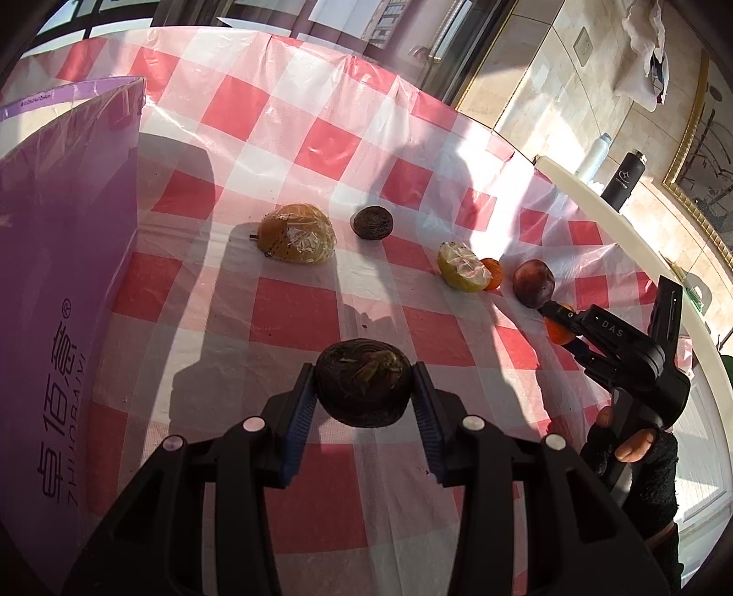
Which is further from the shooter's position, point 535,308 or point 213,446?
point 535,308

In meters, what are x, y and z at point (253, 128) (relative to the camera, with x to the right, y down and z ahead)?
(-0.109, -0.170, 0.223)

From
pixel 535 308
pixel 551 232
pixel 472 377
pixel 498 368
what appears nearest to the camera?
pixel 472 377

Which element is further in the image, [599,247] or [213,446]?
[599,247]

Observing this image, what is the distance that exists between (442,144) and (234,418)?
33.7 centimetres

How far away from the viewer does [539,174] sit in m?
0.337

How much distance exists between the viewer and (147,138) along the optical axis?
0.576ft

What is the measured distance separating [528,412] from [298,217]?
24.5 centimetres

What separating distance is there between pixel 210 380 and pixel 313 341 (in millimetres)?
66

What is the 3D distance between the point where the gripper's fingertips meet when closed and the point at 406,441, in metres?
0.050

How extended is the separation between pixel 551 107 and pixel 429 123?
0.447 meters

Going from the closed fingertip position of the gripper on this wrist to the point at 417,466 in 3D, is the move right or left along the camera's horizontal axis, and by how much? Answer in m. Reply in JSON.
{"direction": "right", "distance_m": 0.028}

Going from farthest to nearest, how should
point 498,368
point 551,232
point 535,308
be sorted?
point 551,232, point 535,308, point 498,368

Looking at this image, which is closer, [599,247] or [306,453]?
[306,453]

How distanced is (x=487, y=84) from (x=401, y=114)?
33.4 cm

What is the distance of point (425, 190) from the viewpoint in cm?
32.7

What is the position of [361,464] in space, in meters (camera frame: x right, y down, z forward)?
(-0.002, 0.080, 0.124)

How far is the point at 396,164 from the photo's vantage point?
0.295m

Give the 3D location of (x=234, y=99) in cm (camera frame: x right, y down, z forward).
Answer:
(-12.5, -19.3, 19.7)

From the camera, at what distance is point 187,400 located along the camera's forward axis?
0.357ft

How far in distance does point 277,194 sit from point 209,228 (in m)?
0.093

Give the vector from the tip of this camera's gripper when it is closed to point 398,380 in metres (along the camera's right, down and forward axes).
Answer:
(0.013, -0.005, -0.027)

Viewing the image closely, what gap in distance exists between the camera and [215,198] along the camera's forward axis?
22.6 centimetres

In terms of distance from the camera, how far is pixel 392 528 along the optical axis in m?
0.103

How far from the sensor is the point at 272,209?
0.251m

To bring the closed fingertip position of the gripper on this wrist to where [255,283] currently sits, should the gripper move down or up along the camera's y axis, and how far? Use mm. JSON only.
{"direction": "up", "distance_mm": 47}

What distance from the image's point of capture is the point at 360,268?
23.9cm
